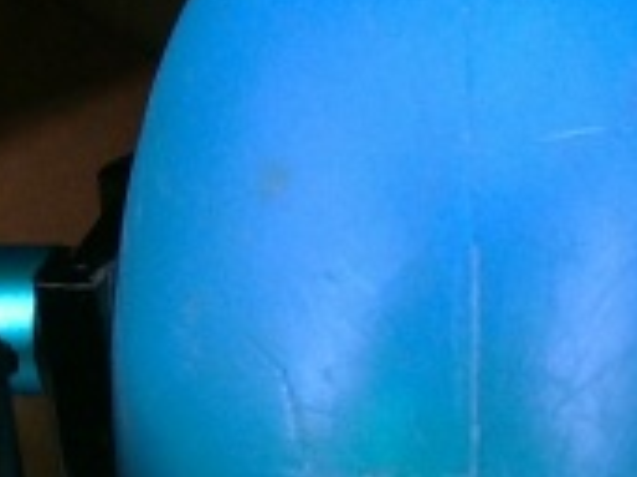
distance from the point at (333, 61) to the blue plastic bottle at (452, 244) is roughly 2 cm
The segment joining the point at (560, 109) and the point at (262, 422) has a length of 3 cm.
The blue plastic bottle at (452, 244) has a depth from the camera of 6 cm.
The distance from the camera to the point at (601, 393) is 6 cm.
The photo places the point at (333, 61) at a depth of 7 cm.
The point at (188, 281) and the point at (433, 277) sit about 2 cm from each other.
